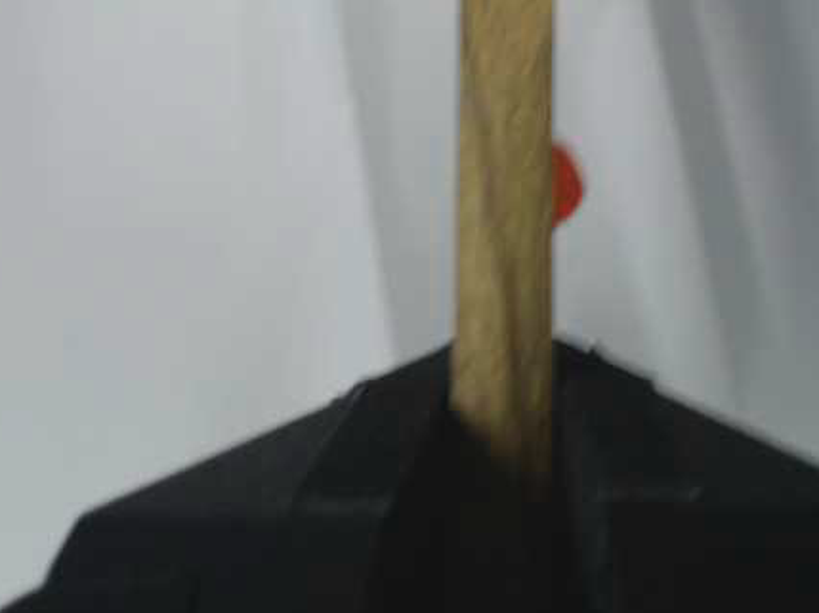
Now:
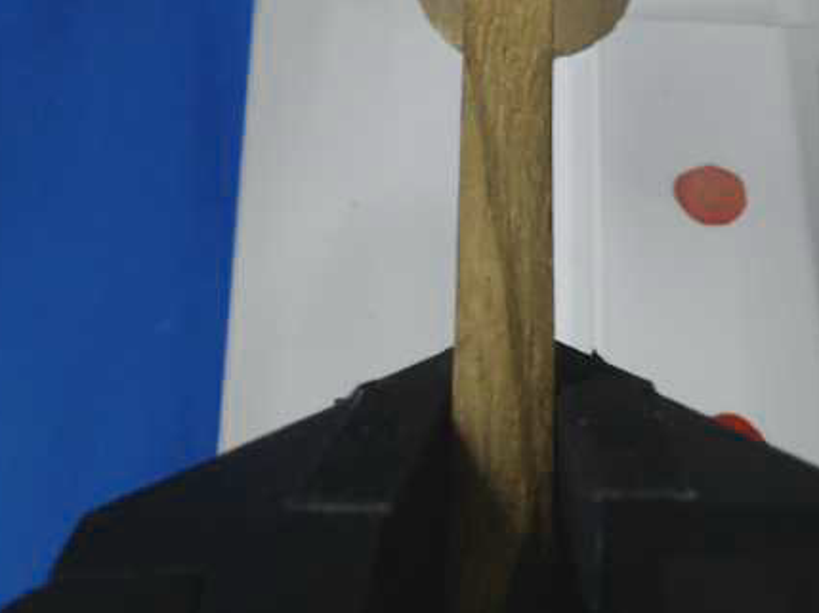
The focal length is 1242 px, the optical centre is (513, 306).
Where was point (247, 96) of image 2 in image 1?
out of view
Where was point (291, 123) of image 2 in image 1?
out of view
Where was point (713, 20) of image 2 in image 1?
out of view
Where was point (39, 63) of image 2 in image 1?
out of view
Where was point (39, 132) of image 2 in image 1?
out of view
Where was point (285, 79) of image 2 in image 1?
out of view
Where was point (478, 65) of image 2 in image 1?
moved
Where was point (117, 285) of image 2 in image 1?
out of view
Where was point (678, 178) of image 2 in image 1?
out of view
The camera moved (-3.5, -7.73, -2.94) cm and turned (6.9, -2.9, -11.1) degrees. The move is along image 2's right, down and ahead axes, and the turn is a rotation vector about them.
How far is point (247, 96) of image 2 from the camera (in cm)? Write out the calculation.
In image 1: out of view, so can't triangulate
Estimated depth: about 33.2 cm
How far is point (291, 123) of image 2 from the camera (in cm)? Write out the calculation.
In image 1: out of view, so can't triangulate
Estimated depth: about 32.9 cm
